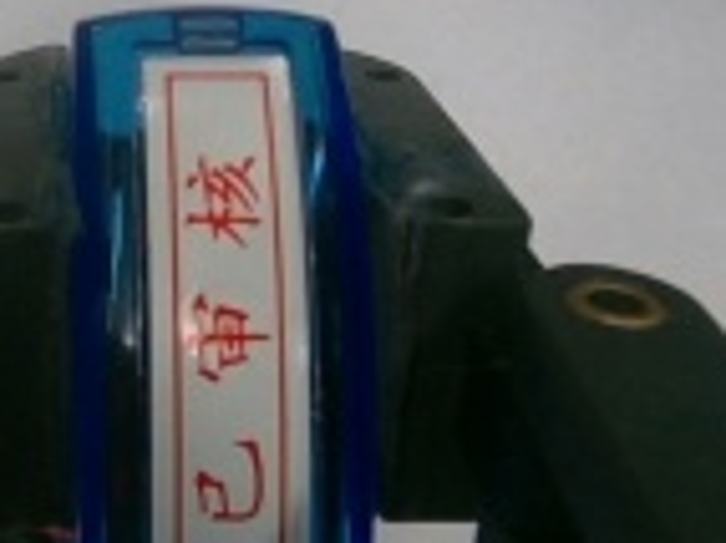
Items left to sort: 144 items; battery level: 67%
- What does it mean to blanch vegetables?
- Boil briefly, then cool in ice water
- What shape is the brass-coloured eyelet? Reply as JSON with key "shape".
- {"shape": "ring"}
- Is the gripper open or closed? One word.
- Closed
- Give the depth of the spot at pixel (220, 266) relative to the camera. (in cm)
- The camera is 8.8 cm from the spot at pixel (220, 266).
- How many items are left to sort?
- There are 144 items left to sort.
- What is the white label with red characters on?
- On the blue plastic object
